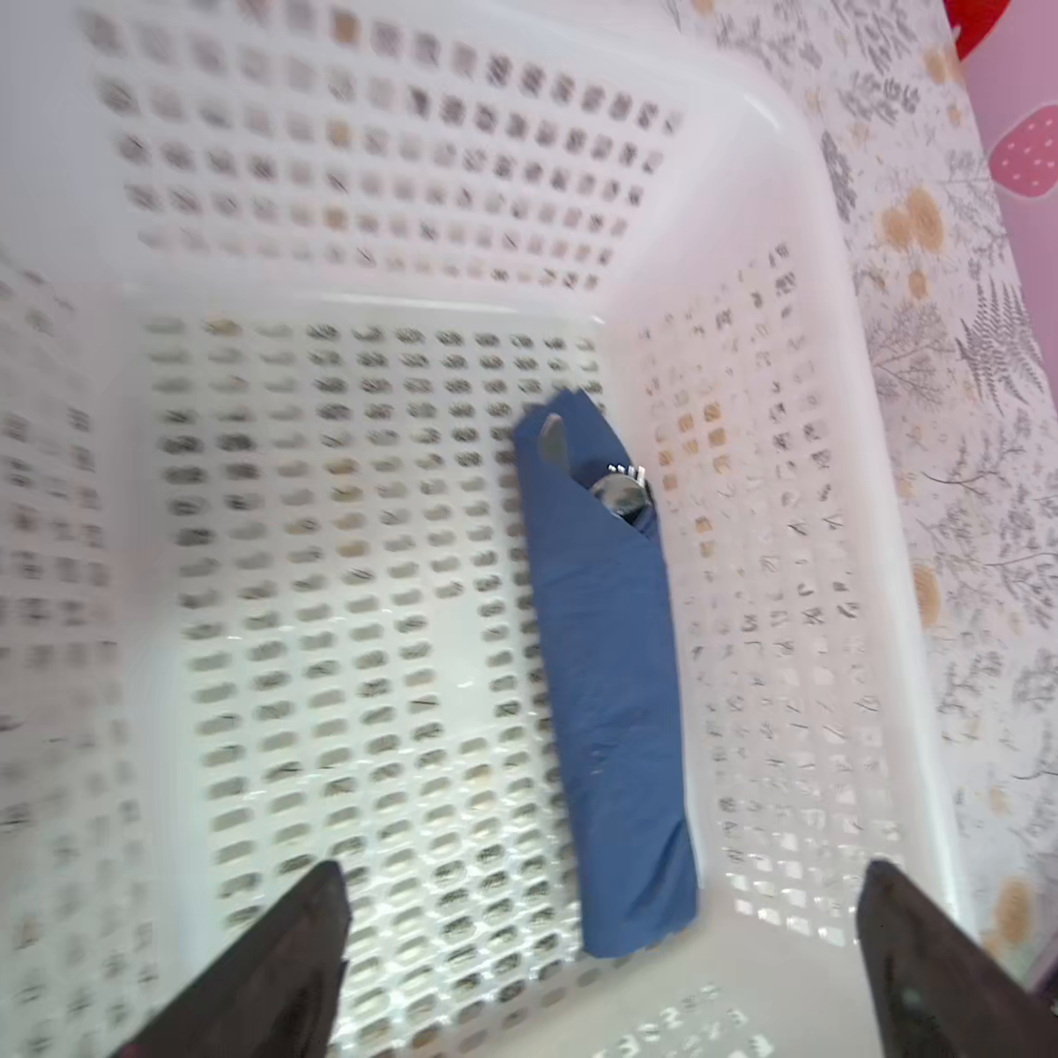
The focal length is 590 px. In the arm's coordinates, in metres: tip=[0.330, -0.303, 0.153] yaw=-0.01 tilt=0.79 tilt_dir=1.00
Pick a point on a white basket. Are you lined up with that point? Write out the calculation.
White basket: at (369, 218)
Going straight down, the gripper lands at: (413, 771)
Gap right in the picture: about -0.032 m
Gap up in the picture: about 0.178 m
Picture right, in the arm's axes = (cos(yaw), sin(yaw)) = (cos(-0.01), sin(-0.01)) = (1.000, -0.010)
Picture up, in the arm's axes = (-sin(yaw), cos(yaw)) = (0.010, 1.000)
Move = gap right * picture right + gap up * picture up = -0.032 * (1.000, -0.010) + 0.178 * (0.010, 1.000) = (-0.030, 0.178) m
New position = tip + move = (0.330, -0.303) + (-0.030, 0.178) = (0.300, -0.125) m
Length of the move = sqrt((-0.030)^2 + 0.178^2) = 0.181 m
Lined up (within 0.02 m)? 0.181 >= 0.02, so no
